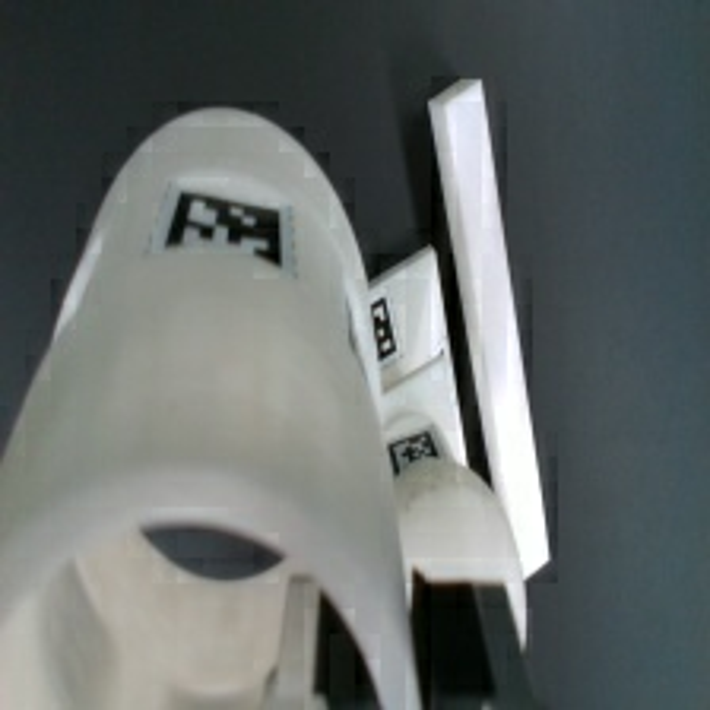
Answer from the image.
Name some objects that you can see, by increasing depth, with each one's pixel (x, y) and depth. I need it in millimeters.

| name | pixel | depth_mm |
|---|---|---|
| small white curved part | [454, 530] | 174 |
| long white bar | [461, 112] | 255 |

